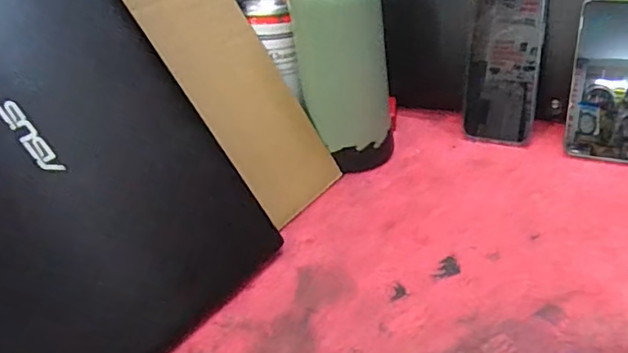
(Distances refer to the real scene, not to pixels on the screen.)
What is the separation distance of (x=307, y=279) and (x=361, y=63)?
0.723 feet

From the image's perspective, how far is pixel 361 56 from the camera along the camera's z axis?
0.55 meters

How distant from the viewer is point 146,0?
476mm

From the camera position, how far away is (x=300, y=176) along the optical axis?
55.2cm

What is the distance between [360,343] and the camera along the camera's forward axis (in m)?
0.40

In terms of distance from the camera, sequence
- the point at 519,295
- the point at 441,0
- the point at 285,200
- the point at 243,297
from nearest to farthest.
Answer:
the point at 519,295 < the point at 243,297 < the point at 285,200 < the point at 441,0

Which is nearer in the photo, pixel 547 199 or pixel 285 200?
pixel 547 199

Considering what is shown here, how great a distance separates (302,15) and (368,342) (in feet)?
0.99

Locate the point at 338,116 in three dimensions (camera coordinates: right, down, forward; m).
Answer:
(0.027, -0.060, 0.561)

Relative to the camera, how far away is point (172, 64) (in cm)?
47.4

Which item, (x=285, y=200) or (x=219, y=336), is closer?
(x=219, y=336)

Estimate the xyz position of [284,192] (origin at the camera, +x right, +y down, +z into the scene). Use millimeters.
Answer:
(-24, 15, 533)

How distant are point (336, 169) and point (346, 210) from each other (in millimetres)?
60

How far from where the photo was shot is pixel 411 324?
0.40 meters

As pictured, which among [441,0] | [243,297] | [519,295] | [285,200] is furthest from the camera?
[441,0]

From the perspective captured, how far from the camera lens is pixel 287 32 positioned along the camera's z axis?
0.57m

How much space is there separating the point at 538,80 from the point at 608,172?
12.9 cm

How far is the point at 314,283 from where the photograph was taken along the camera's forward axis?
0.46 m

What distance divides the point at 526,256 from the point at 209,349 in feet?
0.80

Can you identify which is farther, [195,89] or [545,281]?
[195,89]

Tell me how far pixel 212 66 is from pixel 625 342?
391 millimetres

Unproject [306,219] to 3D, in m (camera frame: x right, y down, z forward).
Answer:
(-0.005, 0.040, 0.534)

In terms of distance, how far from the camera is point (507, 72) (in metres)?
0.58
